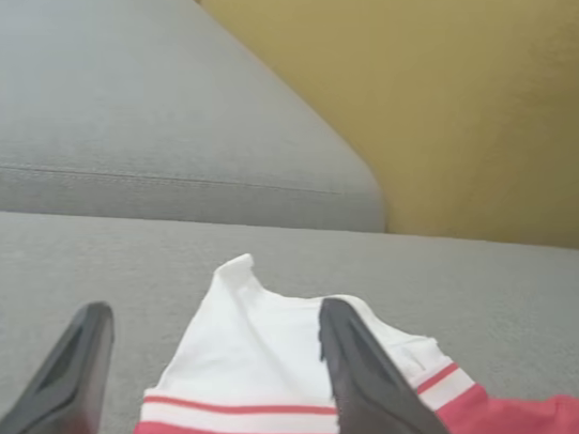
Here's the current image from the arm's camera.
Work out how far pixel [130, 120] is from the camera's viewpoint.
roughly 53.9 cm
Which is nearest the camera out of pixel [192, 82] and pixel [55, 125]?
pixel [55, 125]
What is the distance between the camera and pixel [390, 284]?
roughly 37.6 cm
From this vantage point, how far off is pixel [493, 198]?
roughly 65.1 cm
